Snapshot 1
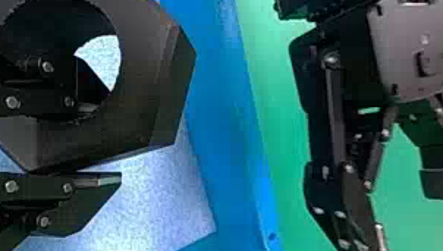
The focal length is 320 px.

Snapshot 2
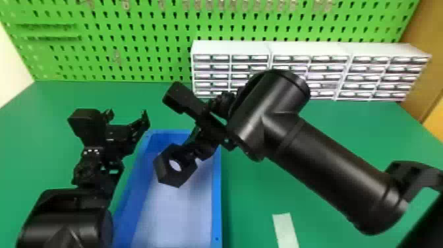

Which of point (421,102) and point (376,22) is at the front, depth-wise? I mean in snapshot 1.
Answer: point (376,22)
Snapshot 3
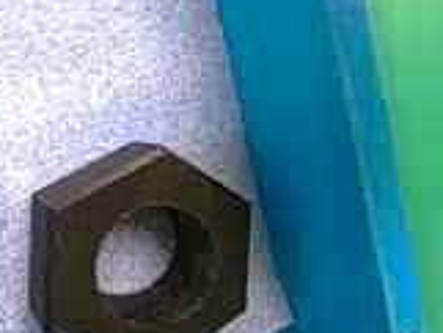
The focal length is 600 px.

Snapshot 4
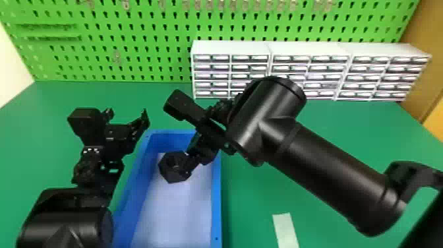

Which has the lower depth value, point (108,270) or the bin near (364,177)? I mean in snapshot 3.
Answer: the bin near (364,177)
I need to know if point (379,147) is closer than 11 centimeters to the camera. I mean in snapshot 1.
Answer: no
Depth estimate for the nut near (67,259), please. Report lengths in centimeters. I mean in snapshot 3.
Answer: 24 centimeters
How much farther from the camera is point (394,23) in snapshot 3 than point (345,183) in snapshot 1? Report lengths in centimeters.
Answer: 23 centimeters
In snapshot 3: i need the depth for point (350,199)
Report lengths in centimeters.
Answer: 25 centimeters
